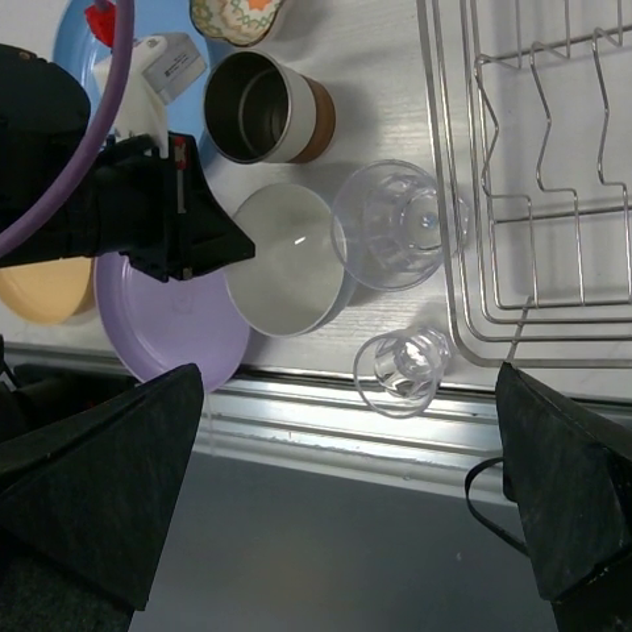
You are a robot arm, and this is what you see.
In comparison with the dish rack at (605, 138), is the white bowl at (294, 289) positioned left or right in the photo? Answer: Left.
Left or right: which way does the dish rack at (605, 138) travel to reach the small floral patterned bowl at (241, 23) in this shot? Answer: Left.
For moving the dish rack at (605, 138) to the small floral patterned bowl at (241, 23), state the direction in the image: up or down. Answer: Up.
Image-space vertical direction needed to move the dish rack at (605, 138) onto the white bowl at (294, 289): up or down? Answer: Down.
